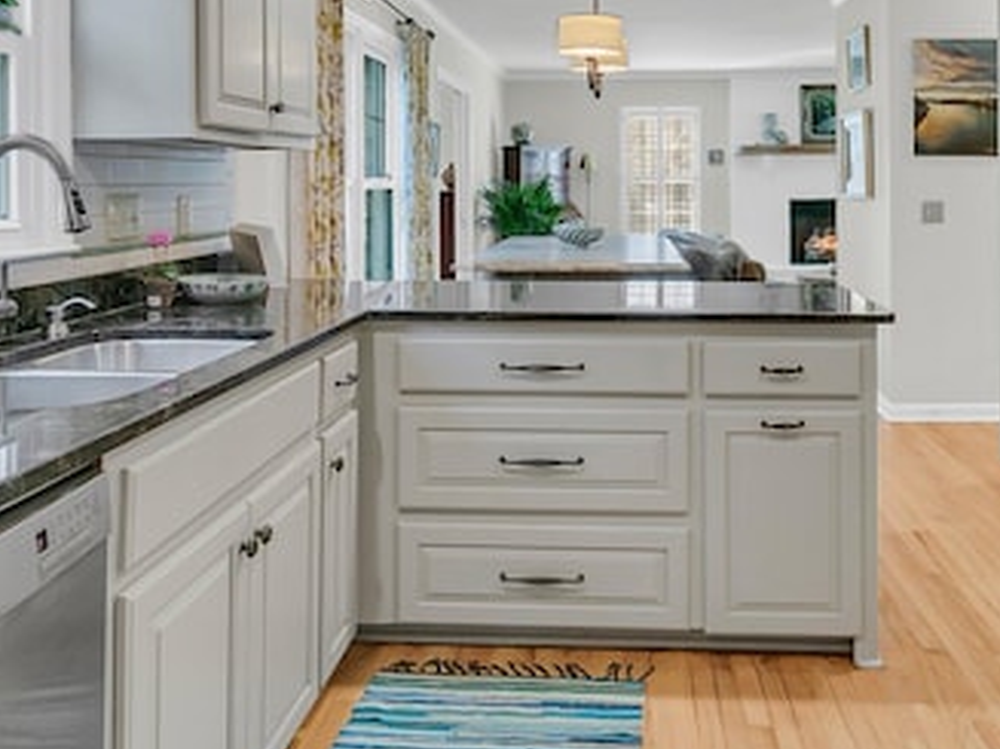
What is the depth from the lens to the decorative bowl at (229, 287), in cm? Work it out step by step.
Edges: (177, 288), (269, 288)
True size parallel to the image plane ~ 25.4 cm
Size in pixels = 269 - 177 = 92 px
Focal length ~ 1060 px
Distance = focal length * true size / size in pixels = 1060 * 25.4 / 92 = 292.7 cm
